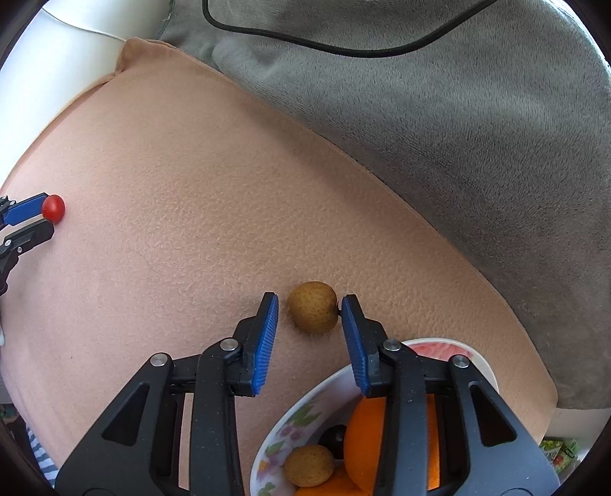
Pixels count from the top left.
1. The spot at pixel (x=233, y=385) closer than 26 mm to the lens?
no
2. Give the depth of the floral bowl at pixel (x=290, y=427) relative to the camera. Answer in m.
approx. 0.09 m
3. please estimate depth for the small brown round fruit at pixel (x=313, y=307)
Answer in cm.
approx. 12 cm
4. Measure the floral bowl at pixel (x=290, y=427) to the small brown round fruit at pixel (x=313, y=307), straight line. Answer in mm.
approx. 65 mm
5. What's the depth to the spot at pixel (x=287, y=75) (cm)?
approx. 13 cm
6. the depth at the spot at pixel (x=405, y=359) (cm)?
approx. 7 cm
